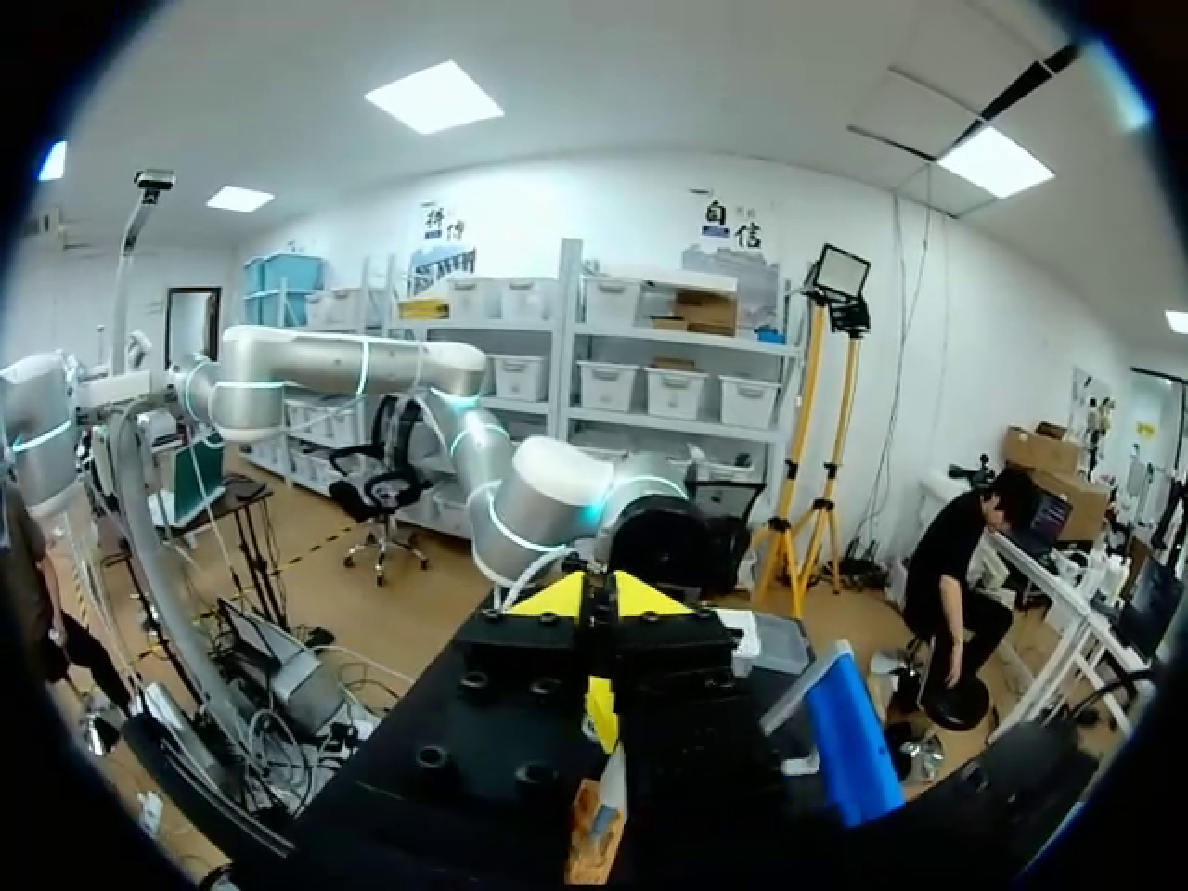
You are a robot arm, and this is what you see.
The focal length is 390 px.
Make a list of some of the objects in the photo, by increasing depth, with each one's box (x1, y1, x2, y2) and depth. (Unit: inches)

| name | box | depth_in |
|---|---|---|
| black office chair | [329, 395, 431, 587] | 65.4 |
| white storage bin | [720, 375, 780, 429] | 68.8 |
| yellow tripod | [791, 334, 861, 598] | 70.8 |
| white storage bin | [585, 278, 642, 327] | 71.0 |
| metal shelf | [568, 407, 783, 444] | 71.7 |
| white storage bin | [646, 368, 707, 420] | 71.7 |
| white storage bin | [577, 360, 639, 412] | 73.7 |
| white storage bin | [501, 278, 559, 321] | 75.8 |
| white storage bin | [447, 277, 501, 321] | 76.9 |
| white storage bin | [490, 355, 548, 403] | 77.6 |
| cardboard box | [674, 290, 737, 336] | 77.7 |
| blue storage bin | [262, 252, 325, 291] | 92.9 |

